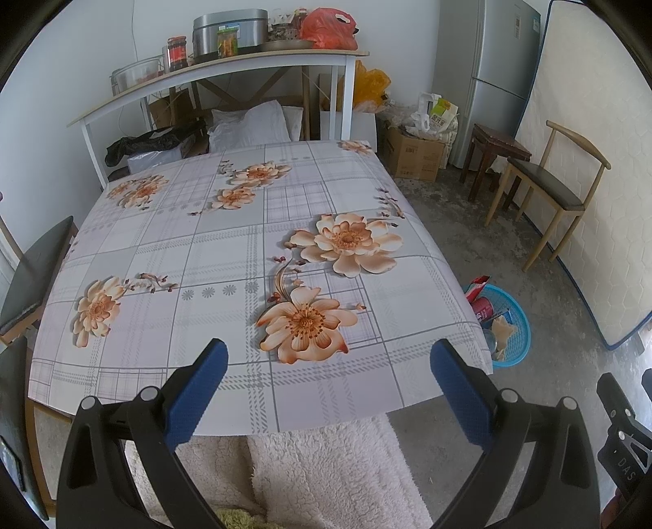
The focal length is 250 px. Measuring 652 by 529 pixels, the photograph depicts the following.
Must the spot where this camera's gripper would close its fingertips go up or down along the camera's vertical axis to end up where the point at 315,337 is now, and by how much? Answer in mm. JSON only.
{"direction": "down", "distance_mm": 22}

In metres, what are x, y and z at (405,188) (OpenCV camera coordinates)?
(0.463, -0.503, 1.349)

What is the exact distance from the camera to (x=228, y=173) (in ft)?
1.443

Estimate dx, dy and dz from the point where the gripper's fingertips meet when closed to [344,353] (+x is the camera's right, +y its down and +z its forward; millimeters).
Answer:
(16, 34, 79)

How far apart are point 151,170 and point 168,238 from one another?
0.369m

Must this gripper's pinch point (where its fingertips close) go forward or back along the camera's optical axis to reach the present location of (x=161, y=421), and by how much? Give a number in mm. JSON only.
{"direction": "back", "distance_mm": 76}

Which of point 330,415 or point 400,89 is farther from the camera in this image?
point 400,89

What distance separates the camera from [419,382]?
0.189 metres

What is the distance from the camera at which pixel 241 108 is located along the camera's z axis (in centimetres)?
131.0

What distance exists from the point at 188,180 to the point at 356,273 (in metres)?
0.402

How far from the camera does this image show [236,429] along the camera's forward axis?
158 millimetres

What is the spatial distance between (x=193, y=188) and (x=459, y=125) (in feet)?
5.862

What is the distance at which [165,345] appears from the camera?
203 mm

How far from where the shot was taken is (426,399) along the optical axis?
17.8cm

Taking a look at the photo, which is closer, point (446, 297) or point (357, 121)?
point (446, 297)

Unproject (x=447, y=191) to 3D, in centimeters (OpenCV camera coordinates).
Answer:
(75.5, -52.1, 137.3)

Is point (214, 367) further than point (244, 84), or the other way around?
point (244, 84)

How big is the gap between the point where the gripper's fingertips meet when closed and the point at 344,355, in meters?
0.087

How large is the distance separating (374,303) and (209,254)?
0.675 ft

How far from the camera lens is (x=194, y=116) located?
1.371 meters

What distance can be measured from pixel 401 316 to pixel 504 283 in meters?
0.972

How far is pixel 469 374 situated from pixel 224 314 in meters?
0.219

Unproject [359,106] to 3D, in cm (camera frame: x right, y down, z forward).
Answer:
(22.5, -113.1, 140.1)

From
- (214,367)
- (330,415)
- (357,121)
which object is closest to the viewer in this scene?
(214,367)

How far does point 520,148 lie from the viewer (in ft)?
3.116

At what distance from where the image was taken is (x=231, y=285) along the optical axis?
257 millimetres

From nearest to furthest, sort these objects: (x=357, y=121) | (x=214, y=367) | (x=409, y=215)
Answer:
1. (x=214, y=367)
2. (x=409, y=215)
3. (x=357, y=121)
